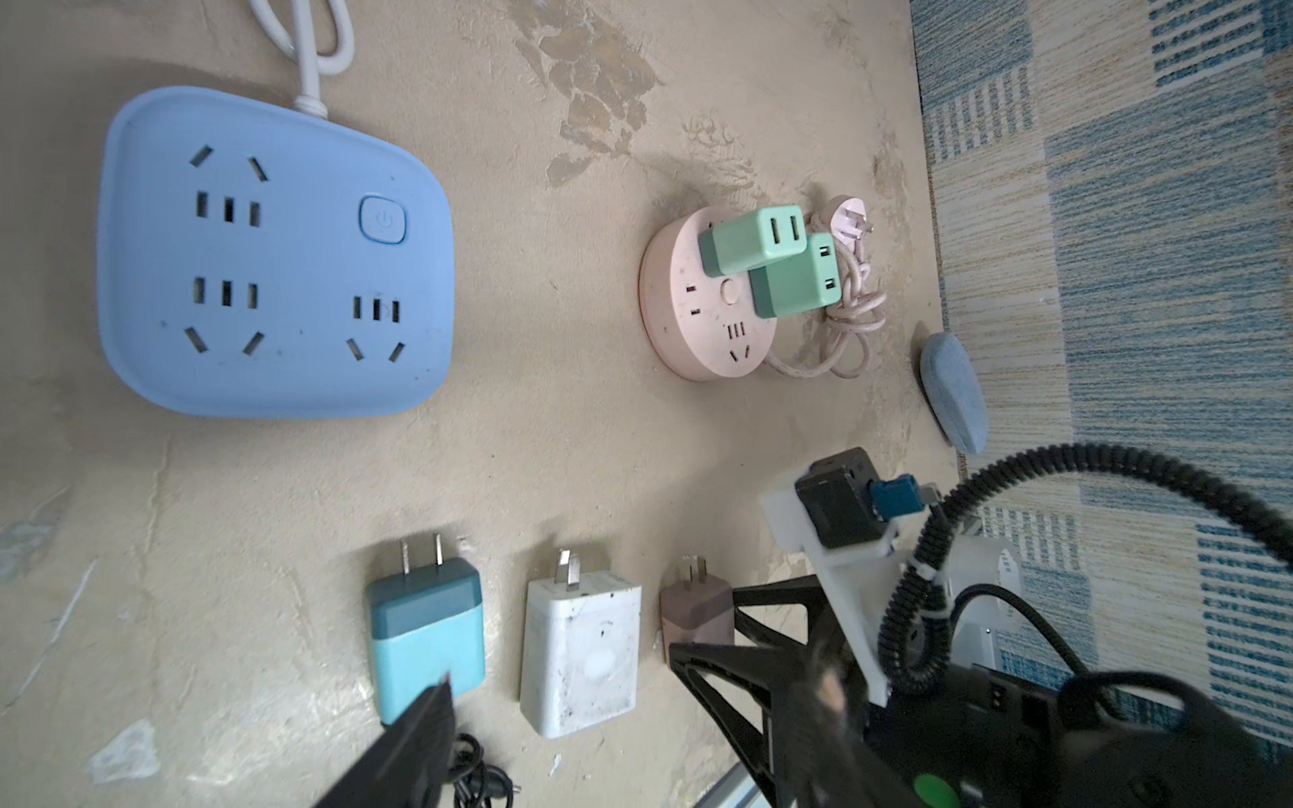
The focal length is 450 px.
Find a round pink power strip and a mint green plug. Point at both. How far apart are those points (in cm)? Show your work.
Round pink power strip: pixel (711, 338), depth ≈ 27.1 cm
Mint green plug: pixel (761, 237), depth ≈ 24.7 cm
Offset across the image ≈ 5.4 cm
Depth offset = 27.1 - 24.7 = 2.4 cm
Total distance = √(offset across the image² + depth offset²) = √(5.4² + 2.4²) = 5.9 cm
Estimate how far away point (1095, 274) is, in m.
0.49
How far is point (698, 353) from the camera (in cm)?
26.5
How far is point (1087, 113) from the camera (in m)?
0.48
